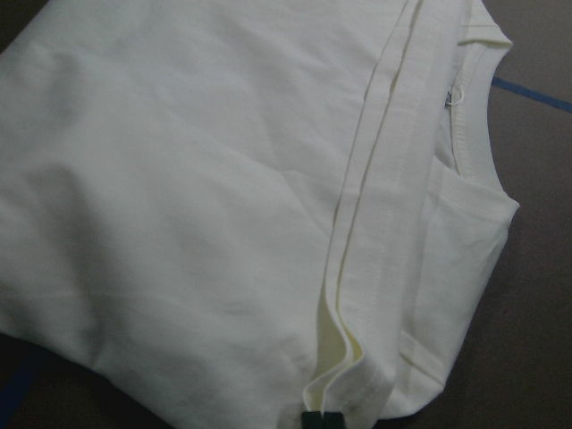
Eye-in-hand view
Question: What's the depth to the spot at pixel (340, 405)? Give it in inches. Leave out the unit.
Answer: 7.0

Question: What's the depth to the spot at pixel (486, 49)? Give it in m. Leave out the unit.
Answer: 0.346

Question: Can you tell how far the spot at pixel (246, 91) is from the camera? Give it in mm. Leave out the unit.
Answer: 274

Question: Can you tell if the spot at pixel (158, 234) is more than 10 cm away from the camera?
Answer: Yes.

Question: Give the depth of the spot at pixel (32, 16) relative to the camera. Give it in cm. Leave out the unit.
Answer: 28.3

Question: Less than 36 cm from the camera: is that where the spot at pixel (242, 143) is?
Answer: Yes.

